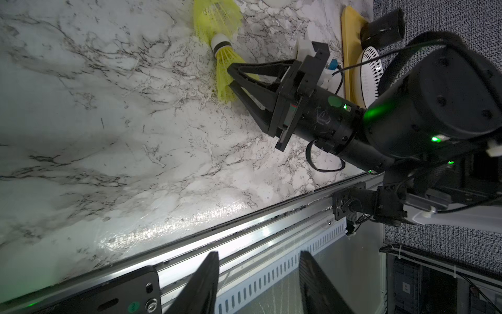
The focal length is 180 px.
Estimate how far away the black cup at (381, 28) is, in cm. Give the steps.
Actual size ≈ 7.6 cm
Edge pixels: (377, 19), (388, 44)
Apparent size = √((388 - 377)² + (44 - 19)²) = 27 px
Depth = focal length · actual size / apparent size = 180 · 7.6 / 27 = 50.7 cm
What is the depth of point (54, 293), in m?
0.16
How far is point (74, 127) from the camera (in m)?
0.16
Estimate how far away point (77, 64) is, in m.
0.16
